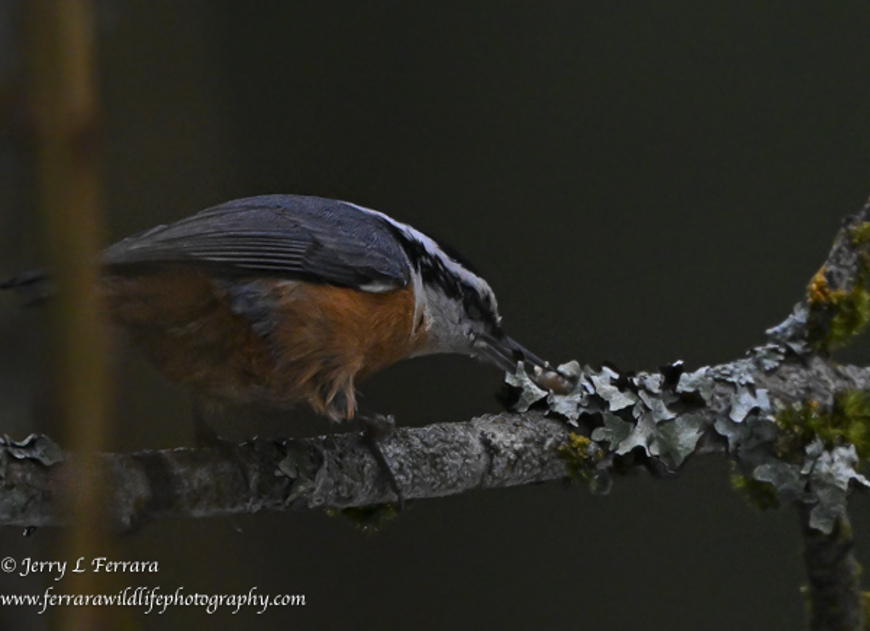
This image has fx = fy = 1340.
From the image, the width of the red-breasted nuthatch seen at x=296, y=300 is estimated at 41 millimetres.
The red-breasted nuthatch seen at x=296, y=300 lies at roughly 262 millimetres from the camera.
